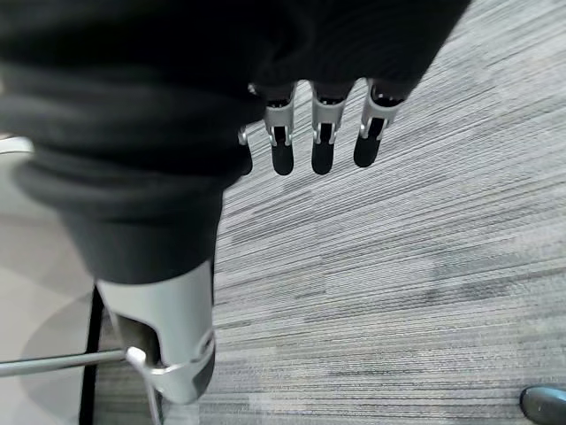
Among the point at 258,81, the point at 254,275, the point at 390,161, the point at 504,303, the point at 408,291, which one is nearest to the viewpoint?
the point at 258,81

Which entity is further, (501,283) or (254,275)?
(254,275)

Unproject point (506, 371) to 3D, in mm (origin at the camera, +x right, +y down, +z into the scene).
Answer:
(367, 226, 431)

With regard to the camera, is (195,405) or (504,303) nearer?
(504,303)

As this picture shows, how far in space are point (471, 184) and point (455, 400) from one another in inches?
14.57

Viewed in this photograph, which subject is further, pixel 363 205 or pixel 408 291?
pixel 363 205

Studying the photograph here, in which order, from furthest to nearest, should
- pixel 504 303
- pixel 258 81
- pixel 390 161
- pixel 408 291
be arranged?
pixel 390 161 → pixel 408 291 → pixel 504 303 → pixel 258 81

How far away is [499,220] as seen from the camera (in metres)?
0.48

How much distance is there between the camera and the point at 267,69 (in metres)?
0.07

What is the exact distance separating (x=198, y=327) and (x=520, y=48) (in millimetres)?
740

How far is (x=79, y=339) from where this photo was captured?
966 mm

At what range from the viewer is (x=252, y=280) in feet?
2.39

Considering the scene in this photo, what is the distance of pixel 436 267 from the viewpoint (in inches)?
20.08

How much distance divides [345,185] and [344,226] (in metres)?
0.10

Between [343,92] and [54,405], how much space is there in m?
1.32

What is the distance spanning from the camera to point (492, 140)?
506mm

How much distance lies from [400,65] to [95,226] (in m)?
0.08

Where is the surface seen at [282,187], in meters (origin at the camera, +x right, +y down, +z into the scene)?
(0.034, -0.102, 0.735)

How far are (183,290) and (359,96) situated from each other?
0.72 meters

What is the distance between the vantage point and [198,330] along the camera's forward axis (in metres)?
0.09

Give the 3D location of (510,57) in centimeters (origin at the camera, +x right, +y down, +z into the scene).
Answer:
(45.0, -31.3, 51.6)

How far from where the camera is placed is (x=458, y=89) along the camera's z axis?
0.55 meters

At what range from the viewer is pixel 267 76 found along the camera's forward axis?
0.07 m
